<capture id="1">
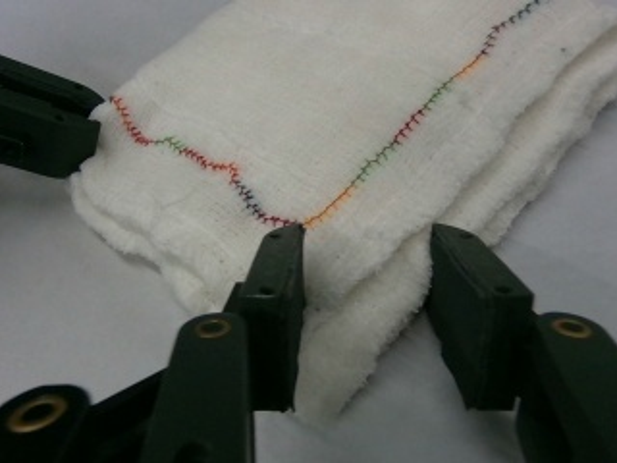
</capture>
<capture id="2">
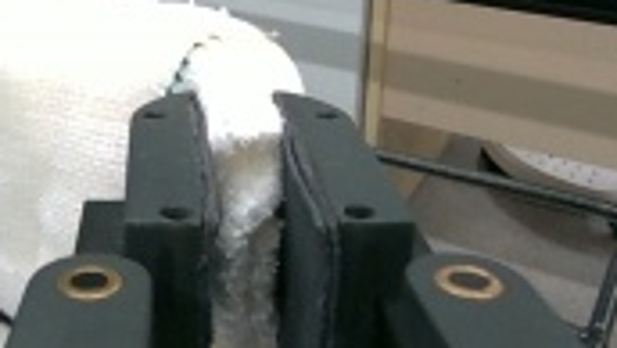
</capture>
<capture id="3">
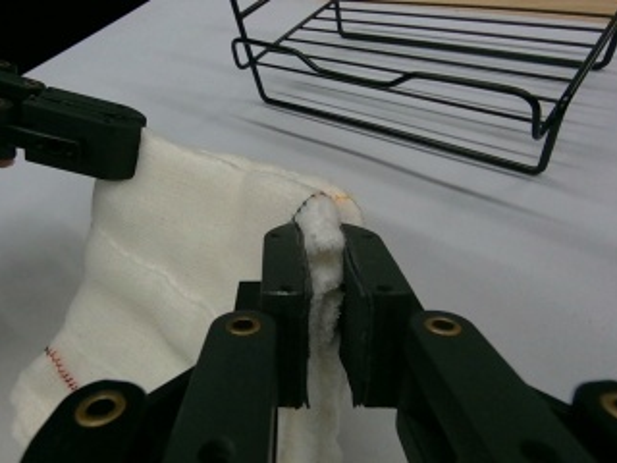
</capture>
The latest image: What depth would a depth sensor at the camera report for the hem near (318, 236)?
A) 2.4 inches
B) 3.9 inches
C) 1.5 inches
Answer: B)
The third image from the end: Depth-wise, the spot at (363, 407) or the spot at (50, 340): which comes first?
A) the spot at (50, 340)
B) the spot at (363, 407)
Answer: B)
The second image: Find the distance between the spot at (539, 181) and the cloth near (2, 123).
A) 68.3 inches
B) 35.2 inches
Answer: A)
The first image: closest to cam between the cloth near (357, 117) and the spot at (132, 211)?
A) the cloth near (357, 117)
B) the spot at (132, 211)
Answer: A)
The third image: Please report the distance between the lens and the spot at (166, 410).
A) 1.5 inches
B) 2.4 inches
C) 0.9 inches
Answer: B)
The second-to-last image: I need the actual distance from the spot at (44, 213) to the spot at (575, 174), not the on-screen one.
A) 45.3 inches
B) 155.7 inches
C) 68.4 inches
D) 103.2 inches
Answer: C)
